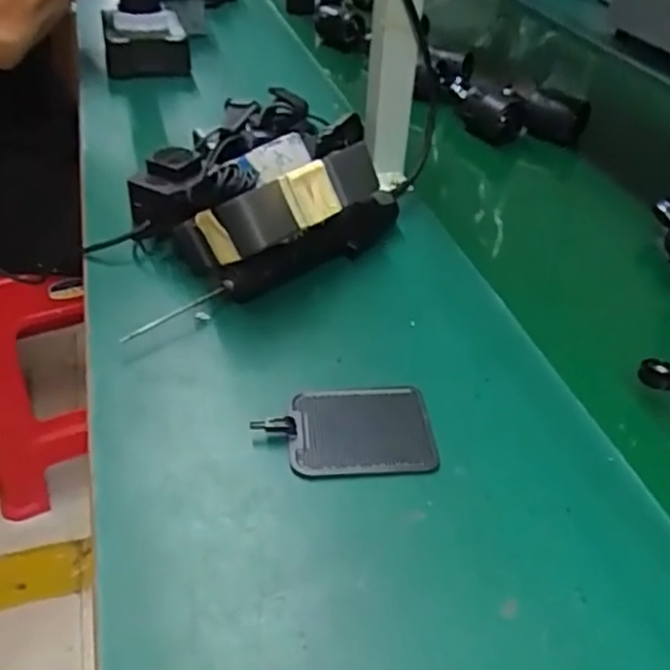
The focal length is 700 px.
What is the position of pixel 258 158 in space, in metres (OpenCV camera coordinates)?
(-0.063, -0.145, 0.570)

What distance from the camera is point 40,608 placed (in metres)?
1.160

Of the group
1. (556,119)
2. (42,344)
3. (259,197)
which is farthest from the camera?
(42,344)

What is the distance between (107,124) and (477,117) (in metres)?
0.501

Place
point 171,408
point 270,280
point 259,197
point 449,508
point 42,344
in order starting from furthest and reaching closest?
1. point 42,344
2. point 270,280
3. point 259,197
4. point 171,408
5. point 449,508

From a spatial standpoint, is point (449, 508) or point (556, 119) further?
point (556, 119)

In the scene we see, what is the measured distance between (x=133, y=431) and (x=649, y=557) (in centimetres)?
33.8

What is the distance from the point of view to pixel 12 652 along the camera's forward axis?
3.635 ft

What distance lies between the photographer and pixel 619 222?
40.88 inches

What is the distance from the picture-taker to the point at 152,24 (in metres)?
1.119

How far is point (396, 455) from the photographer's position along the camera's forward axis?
1.519ft

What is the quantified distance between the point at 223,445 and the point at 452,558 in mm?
166

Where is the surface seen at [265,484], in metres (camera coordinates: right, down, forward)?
(-0.044, 0.095, 0.444)

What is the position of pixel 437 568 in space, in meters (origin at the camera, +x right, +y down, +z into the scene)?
(0.059, 0.135, 0.403)

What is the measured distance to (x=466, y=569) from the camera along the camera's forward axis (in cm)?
40.2

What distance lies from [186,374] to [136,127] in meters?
0.471

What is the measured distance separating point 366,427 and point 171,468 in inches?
5.22

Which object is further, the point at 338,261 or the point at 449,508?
the point at 338,261

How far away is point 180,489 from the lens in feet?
1.443

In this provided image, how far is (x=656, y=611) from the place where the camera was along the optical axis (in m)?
0.387

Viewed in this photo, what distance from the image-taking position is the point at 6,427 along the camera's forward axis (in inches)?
50.62

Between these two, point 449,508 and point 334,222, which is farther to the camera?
point 334,222

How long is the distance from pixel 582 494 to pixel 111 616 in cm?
29.5
